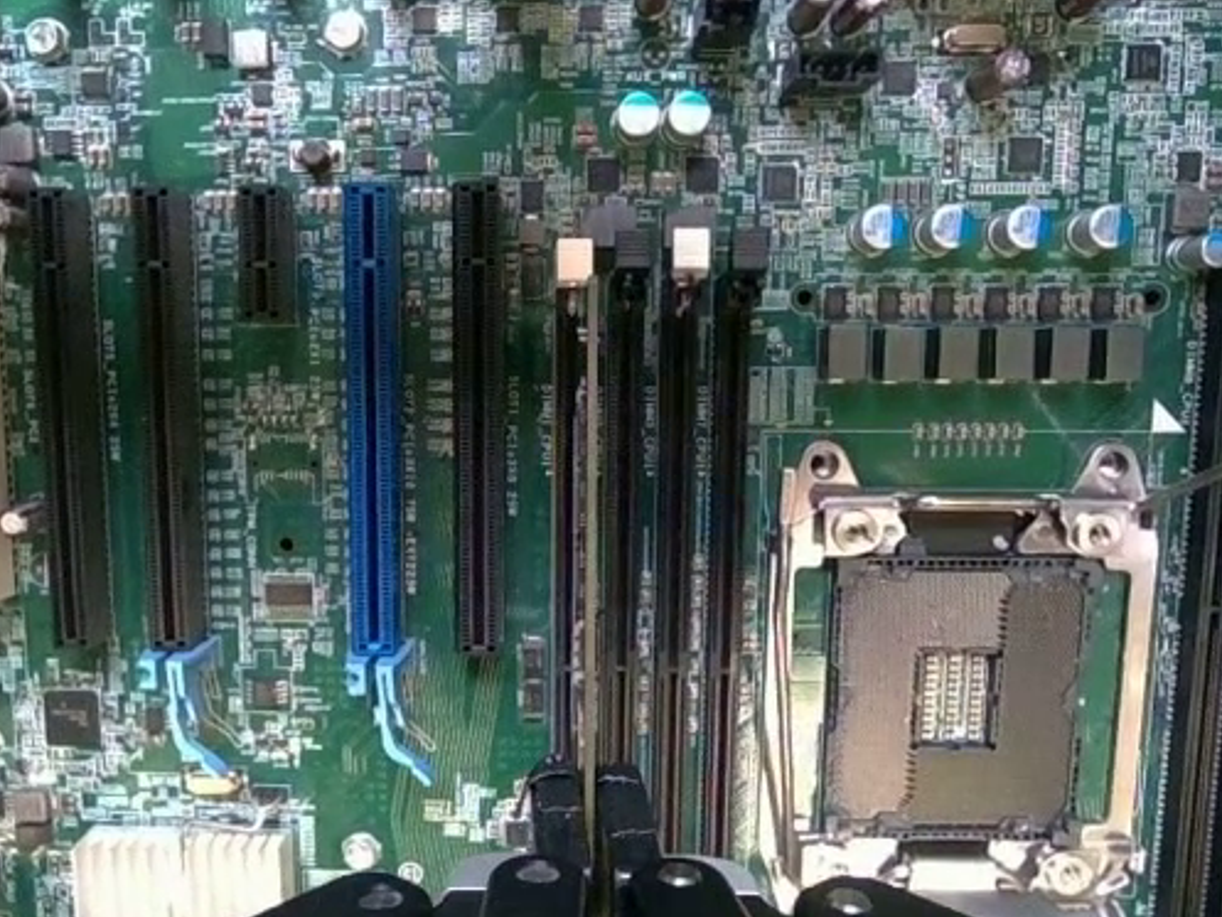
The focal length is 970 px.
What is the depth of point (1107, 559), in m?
0.19
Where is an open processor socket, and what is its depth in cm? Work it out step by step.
Position in the image: (955, 692)
Edge pixels: (769, 678), (1147, 697)
Span in the image = √((1147 - 769)² + (697 - 678)²) = 378 px
True span ≈ 7.6 cm
Distance from the camera = focal length × true span / span in the image = 970 × 7.6 / 378 = 19.5 cm
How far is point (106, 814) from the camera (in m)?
0.21
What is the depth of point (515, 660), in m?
0.20
